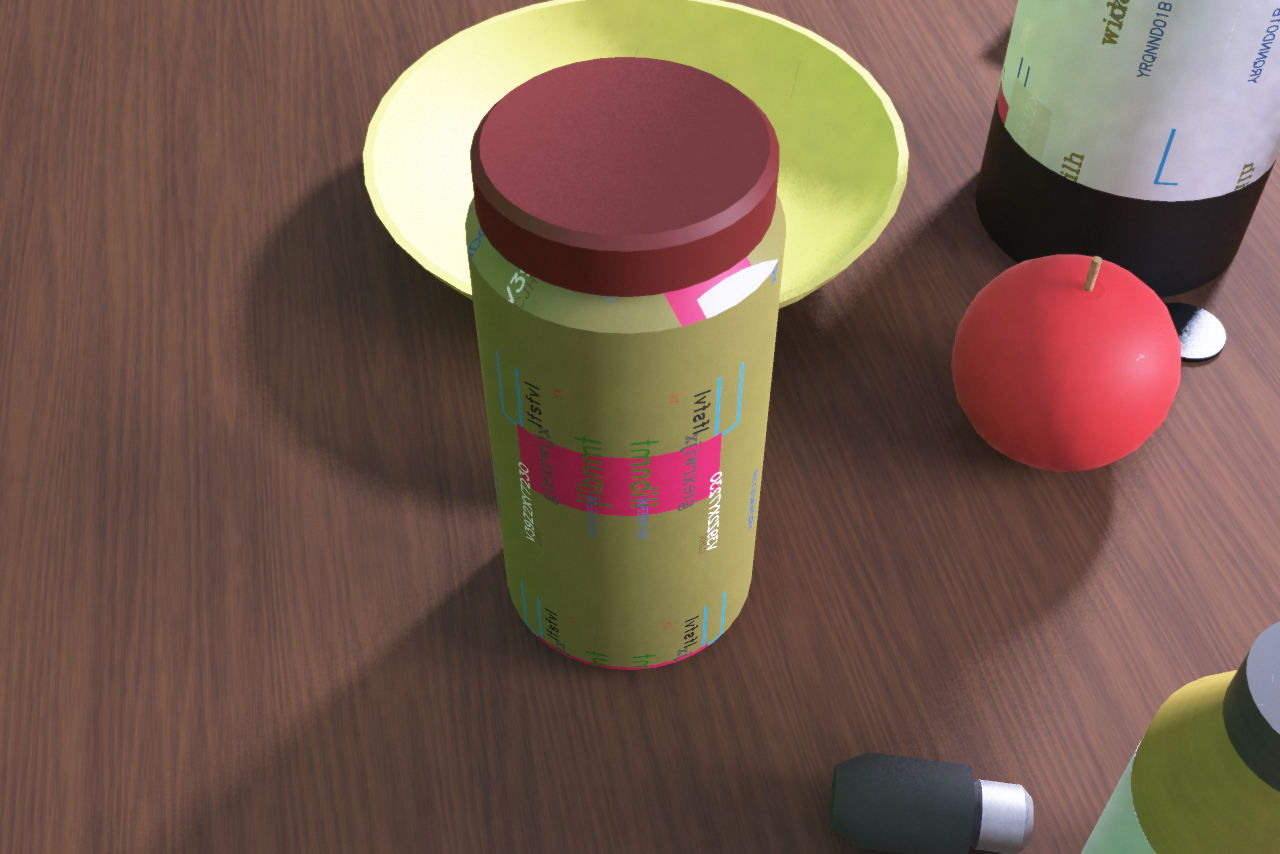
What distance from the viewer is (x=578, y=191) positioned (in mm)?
260

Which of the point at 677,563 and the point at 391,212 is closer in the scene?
the point at 677,563

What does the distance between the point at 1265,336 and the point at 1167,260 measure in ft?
0.127

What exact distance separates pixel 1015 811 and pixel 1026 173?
0.210 m

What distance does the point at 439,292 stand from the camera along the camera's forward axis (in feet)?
1.482

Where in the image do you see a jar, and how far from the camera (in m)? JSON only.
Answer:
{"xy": [626, 349], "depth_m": 0.267}

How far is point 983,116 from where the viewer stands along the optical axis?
51.4cm

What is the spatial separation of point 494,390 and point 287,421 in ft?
0.451

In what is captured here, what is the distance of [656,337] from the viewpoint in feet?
0.870

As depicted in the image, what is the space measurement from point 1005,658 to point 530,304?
0.555 feet

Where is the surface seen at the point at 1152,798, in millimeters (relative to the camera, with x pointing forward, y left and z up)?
(258, -94, -68)

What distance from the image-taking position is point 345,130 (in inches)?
20.02

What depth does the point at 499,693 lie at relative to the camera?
35.4 cm

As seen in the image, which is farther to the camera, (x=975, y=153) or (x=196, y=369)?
(x=975, y=153)

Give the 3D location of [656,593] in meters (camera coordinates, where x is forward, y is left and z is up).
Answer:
(0.328, -0.004, -0.039)

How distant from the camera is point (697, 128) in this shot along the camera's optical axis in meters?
0.273

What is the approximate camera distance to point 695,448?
0.964ft

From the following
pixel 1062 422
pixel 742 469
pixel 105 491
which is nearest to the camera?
pixel 742 469
